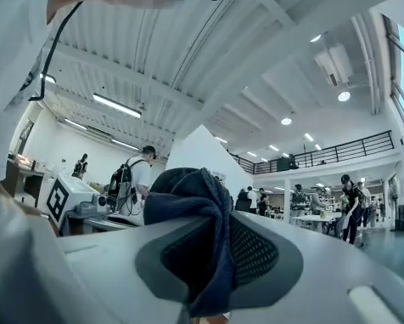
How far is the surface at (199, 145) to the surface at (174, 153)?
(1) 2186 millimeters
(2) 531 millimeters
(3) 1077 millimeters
(3)

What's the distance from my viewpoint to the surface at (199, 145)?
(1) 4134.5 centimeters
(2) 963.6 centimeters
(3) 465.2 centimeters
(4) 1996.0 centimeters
(3)

